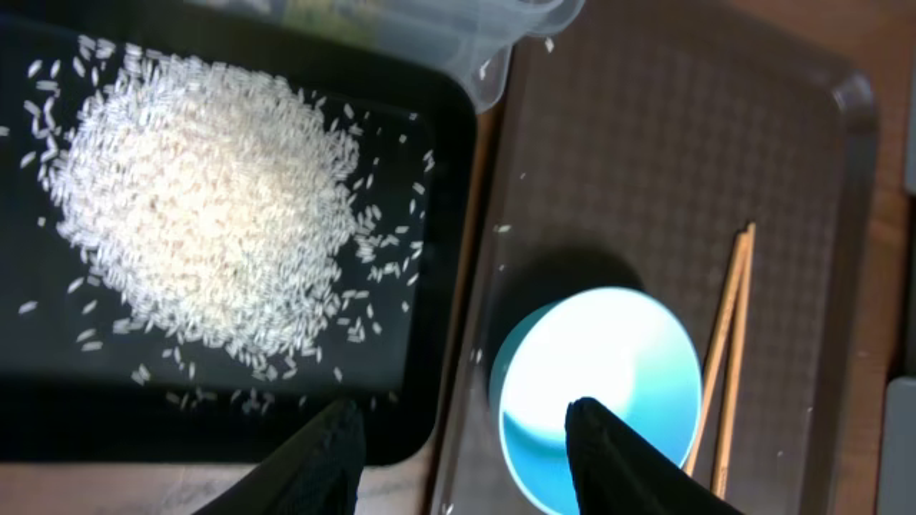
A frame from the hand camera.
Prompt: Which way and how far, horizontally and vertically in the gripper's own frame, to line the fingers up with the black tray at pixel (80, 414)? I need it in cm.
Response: Left 17.1 cm, then down 8.2 cm

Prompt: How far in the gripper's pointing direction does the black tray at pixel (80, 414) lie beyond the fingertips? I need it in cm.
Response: 8.4 cm

